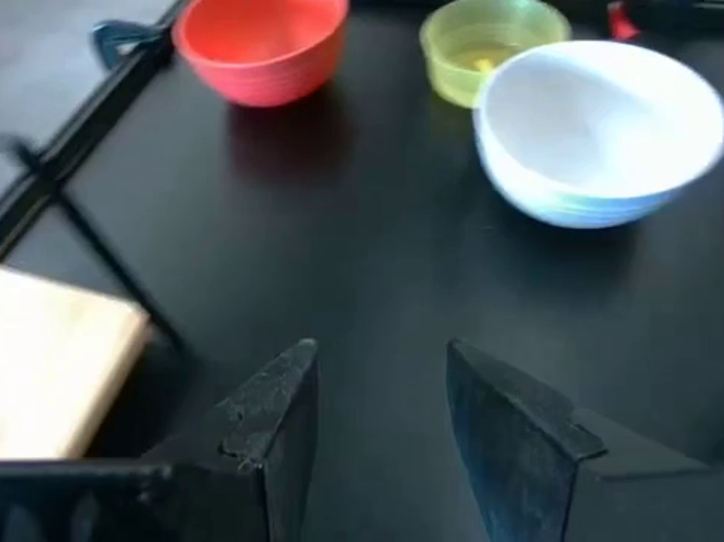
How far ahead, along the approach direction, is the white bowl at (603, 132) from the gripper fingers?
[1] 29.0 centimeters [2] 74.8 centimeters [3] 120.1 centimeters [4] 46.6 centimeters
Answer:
1
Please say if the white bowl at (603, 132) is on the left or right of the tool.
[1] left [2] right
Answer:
2
